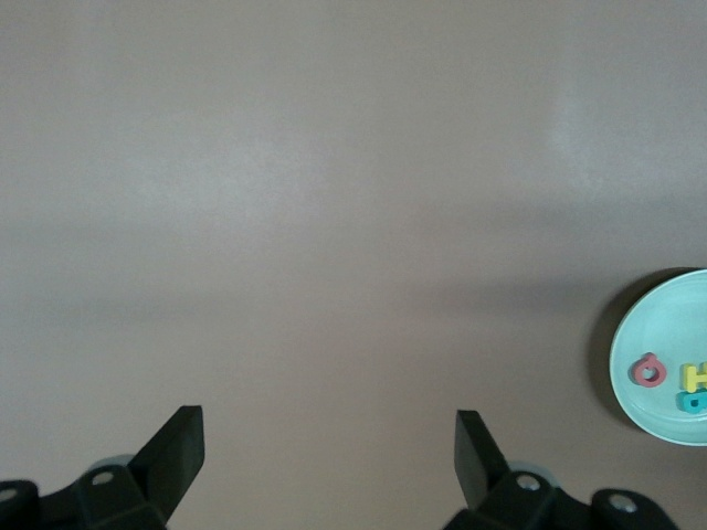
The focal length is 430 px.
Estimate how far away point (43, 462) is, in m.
0.56
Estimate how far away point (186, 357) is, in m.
0.52
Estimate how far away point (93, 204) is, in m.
0.49
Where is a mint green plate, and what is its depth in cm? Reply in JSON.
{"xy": [666, 322], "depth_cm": 46.8}
